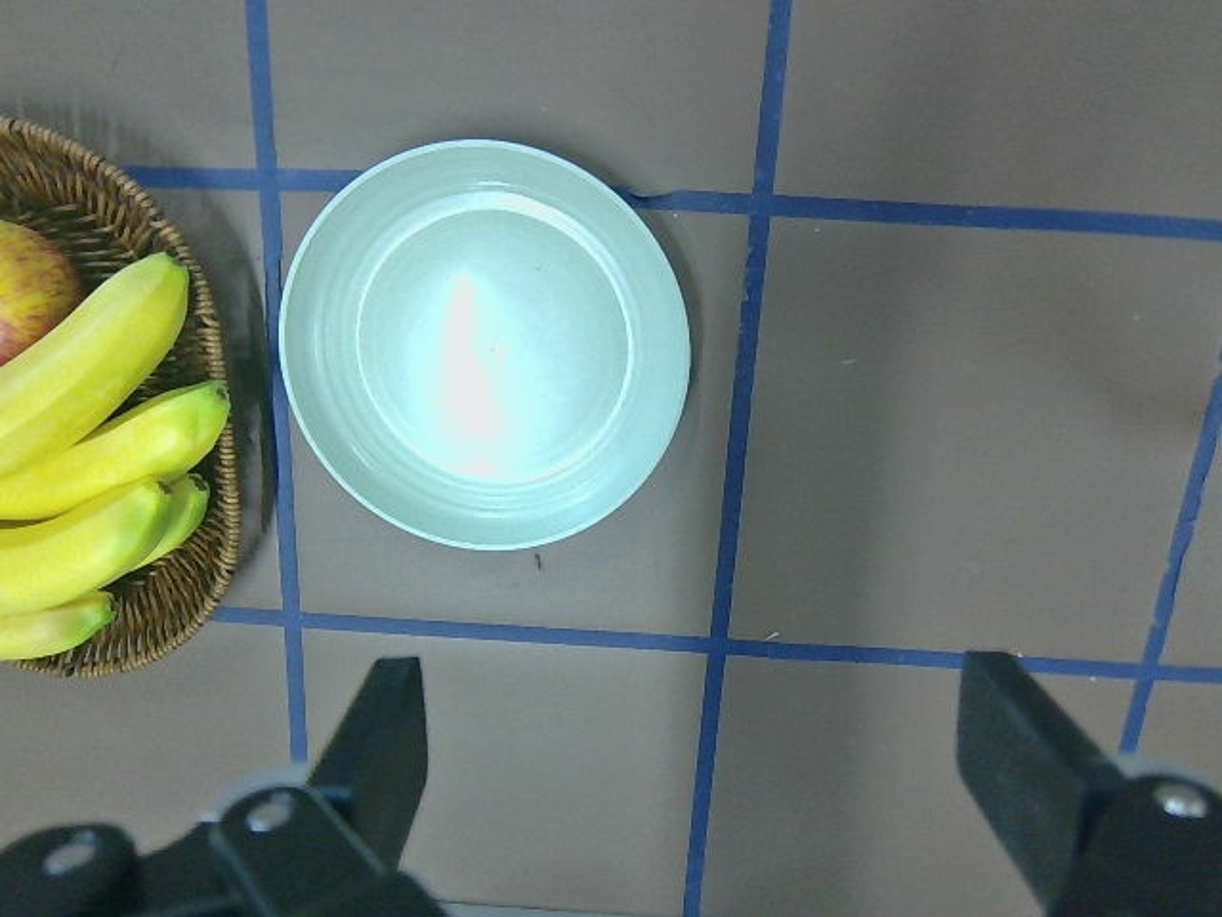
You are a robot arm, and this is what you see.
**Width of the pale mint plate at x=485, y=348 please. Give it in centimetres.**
19.6 cm

